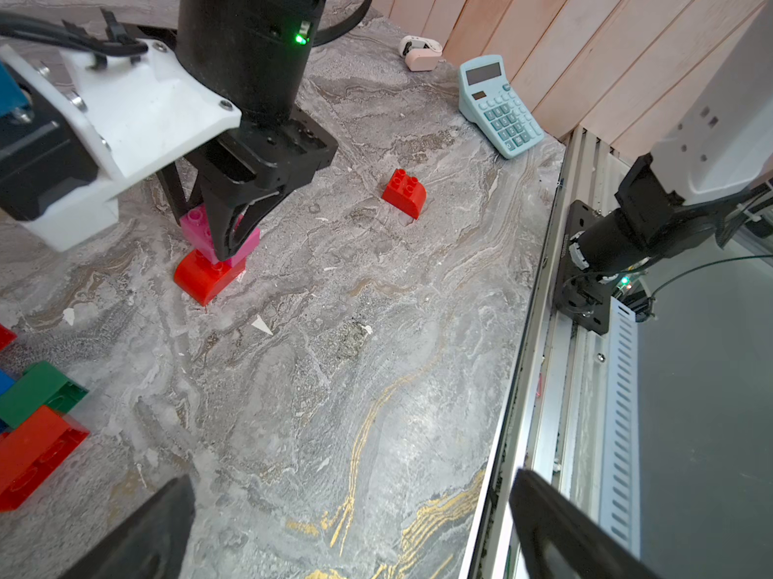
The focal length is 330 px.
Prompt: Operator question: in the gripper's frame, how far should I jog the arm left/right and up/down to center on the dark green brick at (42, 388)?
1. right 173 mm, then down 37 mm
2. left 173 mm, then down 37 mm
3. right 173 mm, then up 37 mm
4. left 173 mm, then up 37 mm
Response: 2. left 173 mm, then down 37 mm

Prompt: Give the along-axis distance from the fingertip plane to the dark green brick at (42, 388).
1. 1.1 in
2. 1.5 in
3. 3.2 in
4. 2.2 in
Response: 3. 3.2 in

